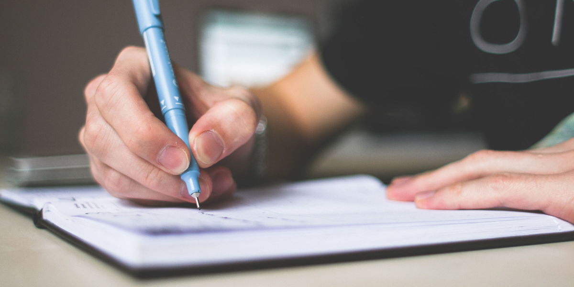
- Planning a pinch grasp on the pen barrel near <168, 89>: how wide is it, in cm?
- 1.0 cm
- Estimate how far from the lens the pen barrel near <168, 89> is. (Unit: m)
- 0.209 m
